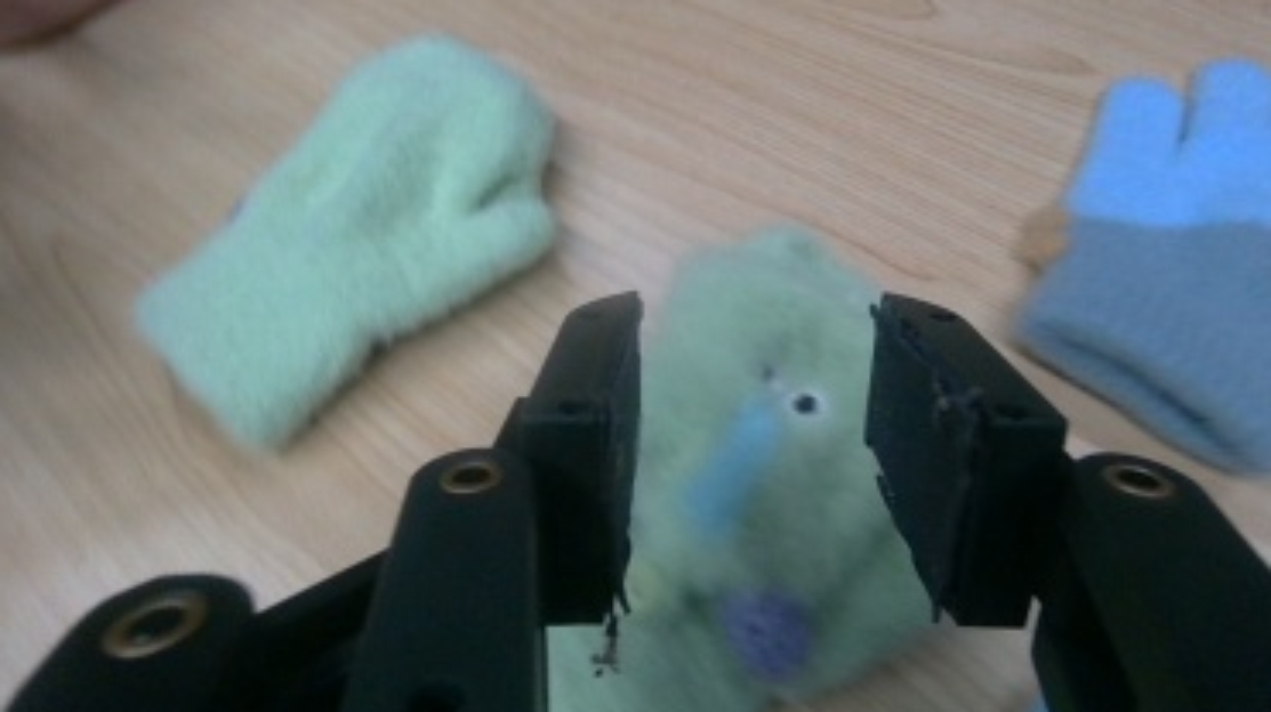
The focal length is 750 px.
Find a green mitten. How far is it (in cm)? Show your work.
Location: (395, 213)
Edges: (207, 404), (526, 84)
Span in the image = √((526 - 207)² + (404 - 84)²) = 452 px
Real span ≈ 10.7 cm
Depth = focal length · real span / span in the image = 750 · 10.7 / 452 = 17.8 cm
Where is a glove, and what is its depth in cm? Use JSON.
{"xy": [1221, 289], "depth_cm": 16.1}
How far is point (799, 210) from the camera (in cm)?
19.9
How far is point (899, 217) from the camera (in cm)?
19.6
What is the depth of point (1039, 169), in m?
0.201
